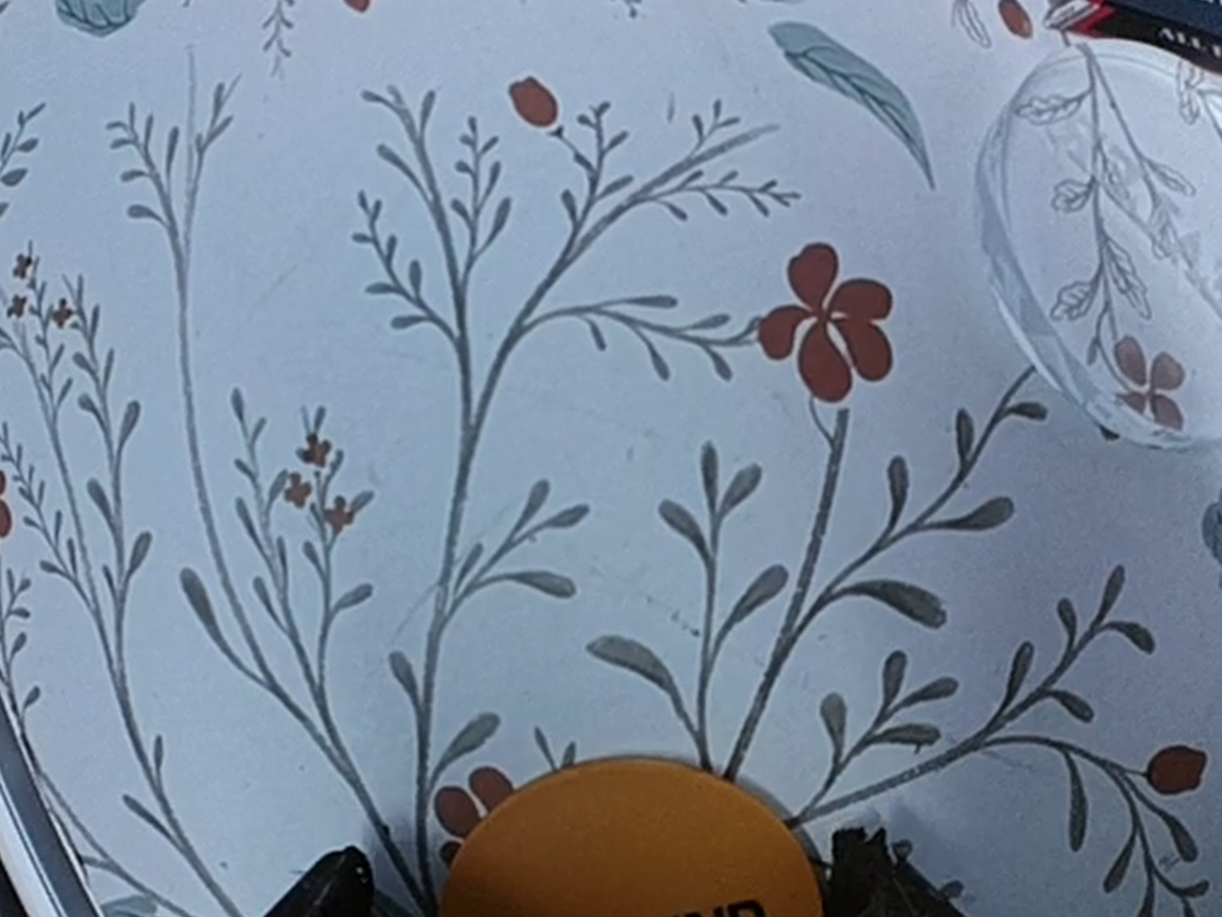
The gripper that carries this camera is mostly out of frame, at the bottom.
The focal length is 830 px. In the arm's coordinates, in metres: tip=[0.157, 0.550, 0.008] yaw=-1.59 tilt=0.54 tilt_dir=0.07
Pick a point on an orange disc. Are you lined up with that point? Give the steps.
Orange disc: at (629, 908)
Where the gripper would land: (603, 890)
Gap right in the picture ≈ 0.003 m
Gap up in the picture ≈ -0.002 m
Picture right, in the arm's axes = (cos(yaw), sin(yaw)) = (cos(-1.59), sin(-1.59)) = (-0.019, -1.000)
Picture up, in the arm's axes = (-sin(yaw), cos(yaw)) = (1.000, -0.019)
Move = gap right · picture right + gap up · picture up = 0.003 · (-0.019, -1.000) + (-0.002) · (1.000, -0.019) = (-0.002, -0.003) m
Target = tip + move = (0.157, 0.550) + (-0.002, -0.003) = (0.155, 0.547) m
Length of the move = √((-0.002)² + (-0.003)²) = 0.004 m
Lined up (within 0.02 m)? 0.004 < 0.02, so yes
